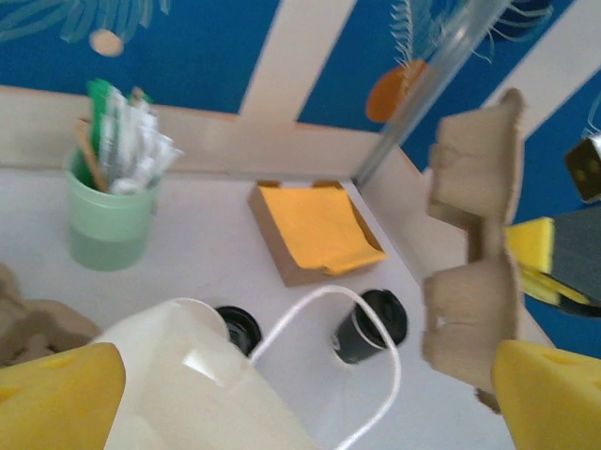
<question>Which side of the fingers is the mint-green cup seen at (109, 225) on, and how far over in millimeters?</question>
<answer>240mm left</answer>
<question>How deep is the mint-green cup seen at (109, 225) relative to the fingertips, in the gripper's pointing direction in millimeters?</question>
<answer>336mm</answer>
